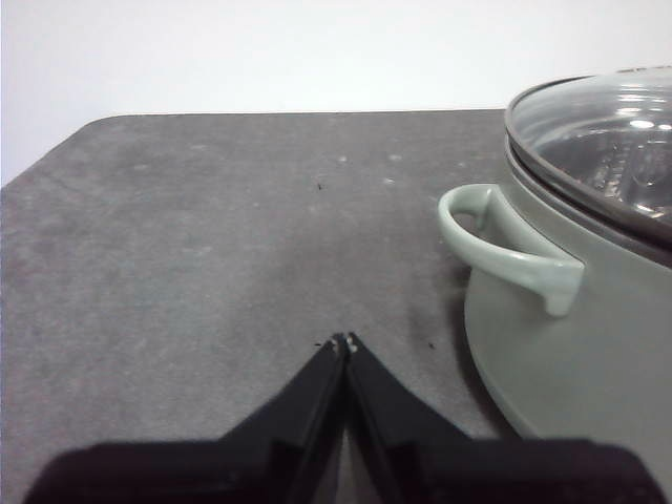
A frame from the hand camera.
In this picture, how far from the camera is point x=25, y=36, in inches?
26.8
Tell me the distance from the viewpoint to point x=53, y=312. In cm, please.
34.1
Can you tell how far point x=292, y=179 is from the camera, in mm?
537
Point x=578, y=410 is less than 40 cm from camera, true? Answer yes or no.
yes
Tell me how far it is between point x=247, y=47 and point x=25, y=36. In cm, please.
31.5
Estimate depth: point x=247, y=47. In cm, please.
69.9
